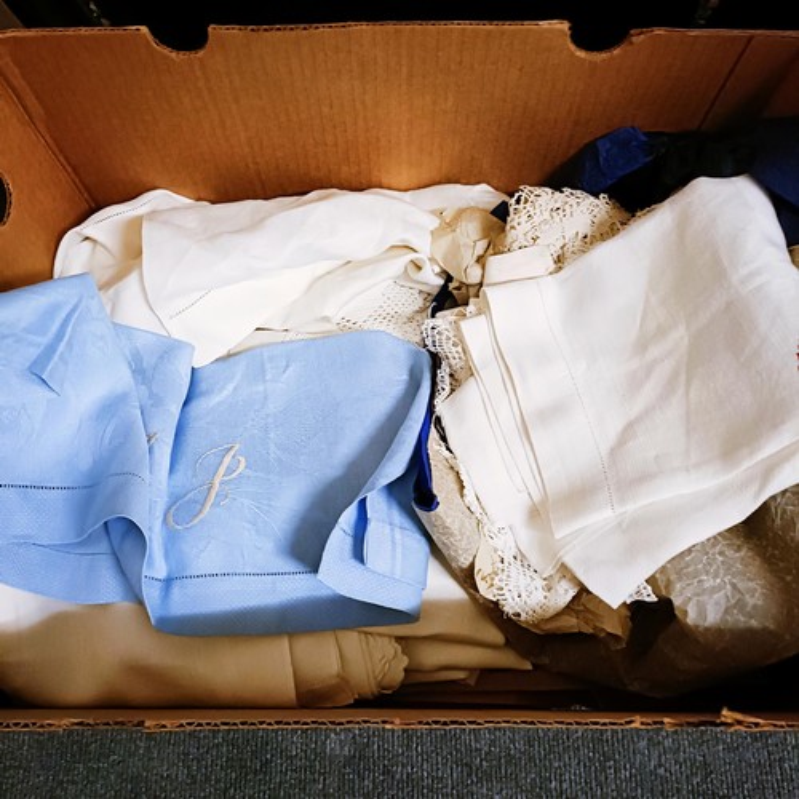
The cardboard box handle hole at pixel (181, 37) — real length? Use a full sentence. Judging from the image, the cardboard box handle hole at pixel (181, 37) is about 46 mm long.
